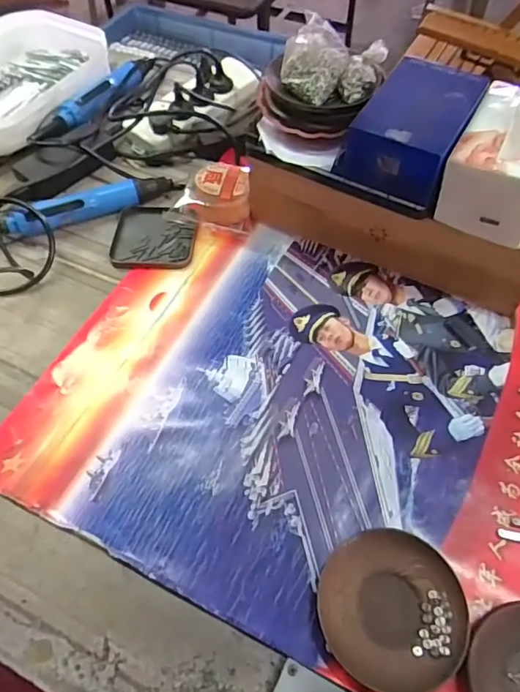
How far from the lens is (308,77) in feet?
1.71

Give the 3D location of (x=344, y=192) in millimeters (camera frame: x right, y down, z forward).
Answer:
(95, -173, 585)

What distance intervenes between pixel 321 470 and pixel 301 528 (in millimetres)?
59

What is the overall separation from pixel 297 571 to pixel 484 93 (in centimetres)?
48.5

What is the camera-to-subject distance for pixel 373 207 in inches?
22.80

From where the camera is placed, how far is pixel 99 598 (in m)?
0.43

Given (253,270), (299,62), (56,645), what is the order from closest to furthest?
(56,645) < (299,62) < (253,270)

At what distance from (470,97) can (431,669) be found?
503 millimetres

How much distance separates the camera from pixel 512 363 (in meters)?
0.56

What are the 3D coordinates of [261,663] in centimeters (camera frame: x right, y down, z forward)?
(0.1, 24.7, 40.4)

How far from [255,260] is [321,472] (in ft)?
0.92

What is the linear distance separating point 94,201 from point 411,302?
409 millimetres

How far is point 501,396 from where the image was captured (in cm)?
53.7

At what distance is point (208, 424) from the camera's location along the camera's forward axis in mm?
519

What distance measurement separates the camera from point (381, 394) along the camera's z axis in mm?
535

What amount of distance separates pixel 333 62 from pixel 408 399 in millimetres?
354

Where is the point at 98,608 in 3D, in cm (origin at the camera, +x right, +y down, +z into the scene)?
(-13.2, 21.5, 42.5)

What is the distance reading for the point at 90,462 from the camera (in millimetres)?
496

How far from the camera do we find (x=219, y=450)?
0.50 m

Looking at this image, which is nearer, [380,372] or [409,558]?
[409,558]

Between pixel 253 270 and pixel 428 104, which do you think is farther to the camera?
pixel 253 270

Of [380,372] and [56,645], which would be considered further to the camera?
[380,372]

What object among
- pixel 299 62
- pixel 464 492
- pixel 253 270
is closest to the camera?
pixel 464 492
